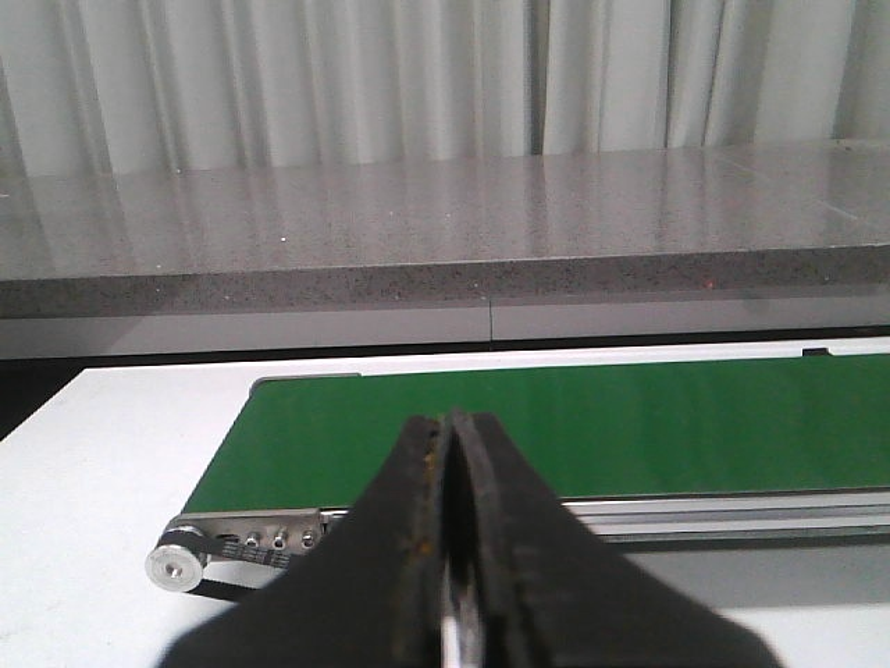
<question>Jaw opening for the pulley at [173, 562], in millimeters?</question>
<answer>27 millimeters</answer>
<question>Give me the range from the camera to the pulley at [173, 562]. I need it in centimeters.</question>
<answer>32.9 centimeters</answer>
